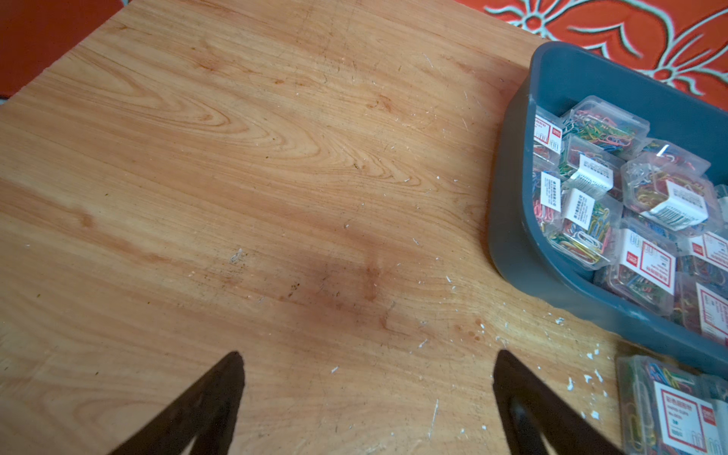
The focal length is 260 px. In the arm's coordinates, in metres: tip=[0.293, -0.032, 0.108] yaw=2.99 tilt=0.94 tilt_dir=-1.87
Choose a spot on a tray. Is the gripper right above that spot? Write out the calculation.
Tray: at (512, 197)
Spot straight below the gripper: (342, 359)
Offset right in the image: about 0.112 m
Offset up in the image: about 0.099 m
Image right, in the arm's axes = (cos(yaw), sin(yaw)) = (cos(2.99), sin(2.99)) = (-0.989, 0.151)
Image up, in the arm's axes = (-sin(yaw), cos(yaw)) = (-0.151, -0.989)
Move = offset right * image right + offset up * image up = 0.112 * (-0.989, 0.151) + 0.099 * (-0.151, -0.989) = (-0.126, -0.081) m
Goal = tip + move = (0.293, -0.032) + (-0.126, -0.081) = (0.167, -0.113) m
Length of the move = sqrt((-0.126)^2 + (-0.081)^2) = 0.150 m
Lined up (within 0.02 m)? 0.150 >= 0.02, so no
